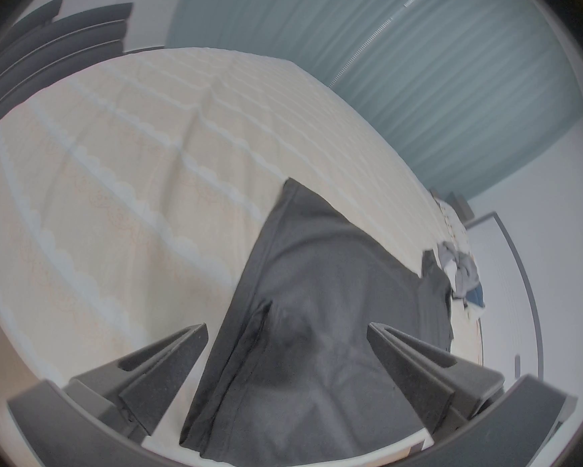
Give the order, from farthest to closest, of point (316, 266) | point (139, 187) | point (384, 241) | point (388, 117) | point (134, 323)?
point (388, 117) → point (384, 241) → point (316, 266) → point (139, 187) → point (134, 323)

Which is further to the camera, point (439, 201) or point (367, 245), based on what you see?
point (439, 201)

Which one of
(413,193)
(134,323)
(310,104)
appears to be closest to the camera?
(134,323)

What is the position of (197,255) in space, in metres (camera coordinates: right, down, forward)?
(-0.077, 0.017, 0.130)

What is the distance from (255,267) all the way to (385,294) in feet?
0.666

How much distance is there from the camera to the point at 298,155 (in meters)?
0.278

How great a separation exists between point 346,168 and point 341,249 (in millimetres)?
228

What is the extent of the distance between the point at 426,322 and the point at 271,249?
0.368 m

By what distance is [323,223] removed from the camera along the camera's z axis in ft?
0.719

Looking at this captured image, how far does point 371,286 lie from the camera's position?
0.729 ft

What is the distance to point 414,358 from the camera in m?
0.050

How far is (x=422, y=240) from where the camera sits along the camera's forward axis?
0.488 m

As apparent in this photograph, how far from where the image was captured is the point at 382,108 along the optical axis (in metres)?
1.091

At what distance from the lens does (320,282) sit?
0.581 ft

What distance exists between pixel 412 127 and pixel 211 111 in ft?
5.141

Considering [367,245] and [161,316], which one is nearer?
[161,316]

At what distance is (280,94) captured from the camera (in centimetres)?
39.3

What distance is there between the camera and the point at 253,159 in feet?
0.706

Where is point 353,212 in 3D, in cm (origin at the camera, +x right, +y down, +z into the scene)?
(10.8, -3.7, 29.3)

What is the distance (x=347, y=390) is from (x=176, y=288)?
0.190m

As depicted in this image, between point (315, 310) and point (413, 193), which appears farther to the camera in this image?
point (413, 193)

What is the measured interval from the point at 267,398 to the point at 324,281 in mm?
122

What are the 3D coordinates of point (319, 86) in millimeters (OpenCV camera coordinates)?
(162, -828, 804)
